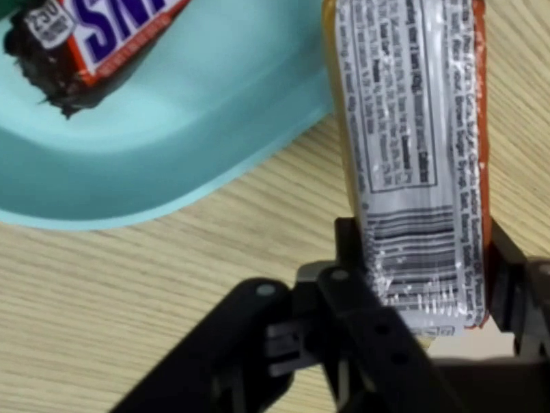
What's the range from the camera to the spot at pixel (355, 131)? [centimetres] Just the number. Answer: 13.4
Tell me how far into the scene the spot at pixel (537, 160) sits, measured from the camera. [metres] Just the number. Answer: 0.239
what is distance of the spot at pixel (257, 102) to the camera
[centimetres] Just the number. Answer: 18.2
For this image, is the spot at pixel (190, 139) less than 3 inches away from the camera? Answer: No
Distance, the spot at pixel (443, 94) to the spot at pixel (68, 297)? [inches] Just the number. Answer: 6.4
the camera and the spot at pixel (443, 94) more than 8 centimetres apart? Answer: Yes
